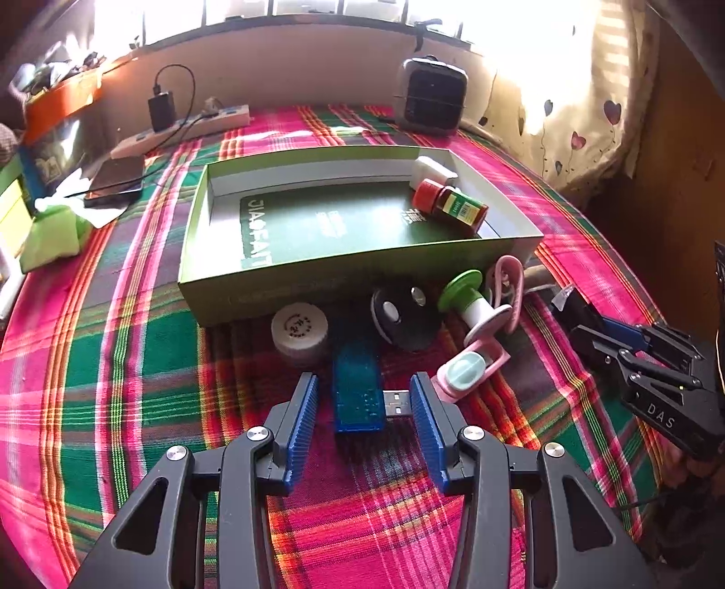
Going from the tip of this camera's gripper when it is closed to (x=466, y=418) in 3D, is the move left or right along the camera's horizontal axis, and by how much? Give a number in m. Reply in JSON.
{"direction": "right", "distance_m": 0.053}

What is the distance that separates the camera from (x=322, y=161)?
22.6 cm

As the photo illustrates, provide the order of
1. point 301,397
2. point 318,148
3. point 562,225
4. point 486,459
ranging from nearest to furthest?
point 486,459 < point 301,397 < point 318,148 < point 562,225

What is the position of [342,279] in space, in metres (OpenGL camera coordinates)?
(-0.010, 0.015, -0.146)

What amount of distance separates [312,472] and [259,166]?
231mm

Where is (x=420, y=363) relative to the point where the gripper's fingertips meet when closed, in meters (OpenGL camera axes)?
(0.031, 0.006, -0.012)

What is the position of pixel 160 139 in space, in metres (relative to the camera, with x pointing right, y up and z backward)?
(-0.320, 0.269, -0.296)

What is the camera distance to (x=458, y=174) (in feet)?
0.830

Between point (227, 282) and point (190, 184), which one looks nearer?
point (227, 282)

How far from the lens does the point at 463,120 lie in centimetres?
47.2

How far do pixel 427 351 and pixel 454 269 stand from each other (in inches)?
2.27

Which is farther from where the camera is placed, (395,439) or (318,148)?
(318,148)

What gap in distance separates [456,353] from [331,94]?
0.582 metres

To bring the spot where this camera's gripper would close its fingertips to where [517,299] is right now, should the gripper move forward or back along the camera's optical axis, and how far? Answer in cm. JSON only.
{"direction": "forward", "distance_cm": 2.1}

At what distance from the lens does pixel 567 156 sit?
45.0 centimetres

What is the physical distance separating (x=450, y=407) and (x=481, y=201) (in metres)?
0.213

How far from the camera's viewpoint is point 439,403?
0.094 meters

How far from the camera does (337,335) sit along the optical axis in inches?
5.30

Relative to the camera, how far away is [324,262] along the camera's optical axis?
0.431 feet

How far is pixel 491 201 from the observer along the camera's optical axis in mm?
221

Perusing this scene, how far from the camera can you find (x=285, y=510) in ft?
0.301

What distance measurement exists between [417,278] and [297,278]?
7.1 cm

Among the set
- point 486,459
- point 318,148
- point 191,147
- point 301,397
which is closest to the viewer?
point 486,459

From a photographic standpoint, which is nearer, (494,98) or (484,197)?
(484,197)

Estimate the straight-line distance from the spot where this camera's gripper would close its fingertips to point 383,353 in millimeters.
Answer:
21

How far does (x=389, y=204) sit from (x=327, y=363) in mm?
153

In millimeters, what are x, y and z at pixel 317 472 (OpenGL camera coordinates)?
(-19, -71, -104)
